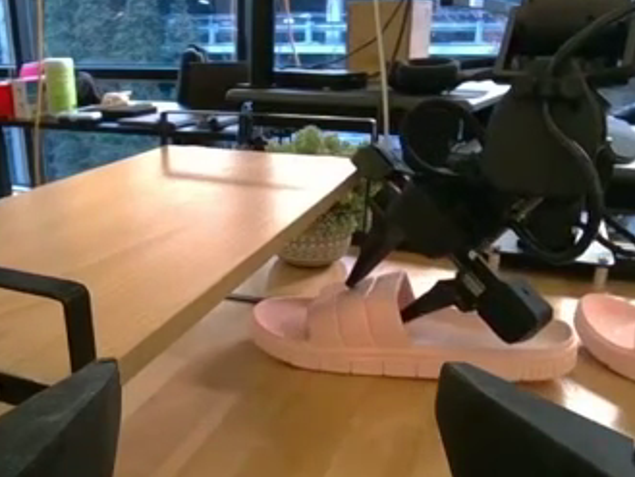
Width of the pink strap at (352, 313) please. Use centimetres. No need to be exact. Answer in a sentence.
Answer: The width of the pink strap at (352, 313) is 7 cm.
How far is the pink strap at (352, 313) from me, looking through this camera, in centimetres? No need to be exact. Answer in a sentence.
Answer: From the viewpoint of this photo, the pink strap at (352, 313) is 50 cm away.
